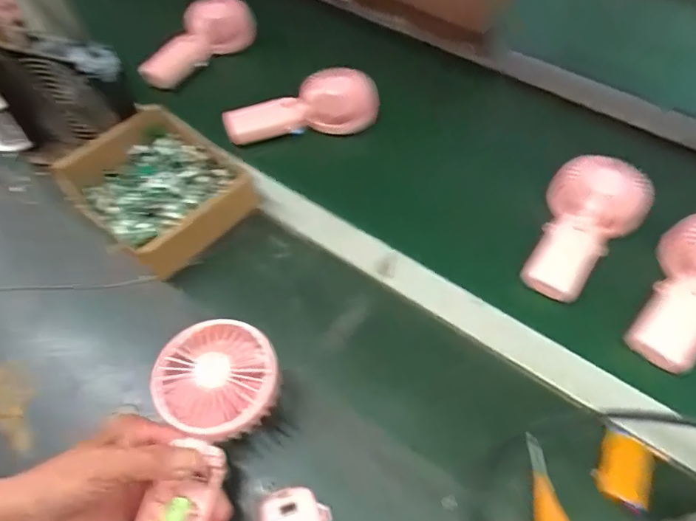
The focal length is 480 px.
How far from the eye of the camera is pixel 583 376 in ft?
1.394

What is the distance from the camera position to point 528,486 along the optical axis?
1.251 ft

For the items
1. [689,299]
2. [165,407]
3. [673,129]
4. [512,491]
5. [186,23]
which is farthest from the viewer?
[186,23]

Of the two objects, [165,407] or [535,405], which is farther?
[535,405]

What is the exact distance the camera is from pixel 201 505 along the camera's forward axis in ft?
1.093

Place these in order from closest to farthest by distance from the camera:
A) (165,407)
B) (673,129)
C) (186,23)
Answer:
(165,407), (673,129), (186,23)

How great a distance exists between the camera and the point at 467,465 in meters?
0.391

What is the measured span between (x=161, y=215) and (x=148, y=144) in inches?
3.96

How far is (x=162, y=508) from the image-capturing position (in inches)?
12.96

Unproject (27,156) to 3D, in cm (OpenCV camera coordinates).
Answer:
(-37.5, -12.1, 56.2)

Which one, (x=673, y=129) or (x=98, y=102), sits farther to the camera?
(x=673, y=129)

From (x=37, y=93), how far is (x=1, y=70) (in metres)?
0.037

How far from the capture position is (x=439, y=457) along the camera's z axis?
0.395 meters

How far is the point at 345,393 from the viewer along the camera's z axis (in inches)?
16.28

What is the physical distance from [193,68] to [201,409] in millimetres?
553

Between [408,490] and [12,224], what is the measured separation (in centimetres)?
48.6

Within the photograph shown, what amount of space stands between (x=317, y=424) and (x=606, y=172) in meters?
0.387

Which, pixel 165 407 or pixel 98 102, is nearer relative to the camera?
pixel 165 407

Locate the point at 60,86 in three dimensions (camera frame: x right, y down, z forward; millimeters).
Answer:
(-303, -183, 505)

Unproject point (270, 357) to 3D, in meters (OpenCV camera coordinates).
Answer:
(-0.059, 0.075, 0.370)

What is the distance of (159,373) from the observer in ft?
1.180

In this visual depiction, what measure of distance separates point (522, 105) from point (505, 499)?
0.501 m

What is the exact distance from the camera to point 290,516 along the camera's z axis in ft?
1.184
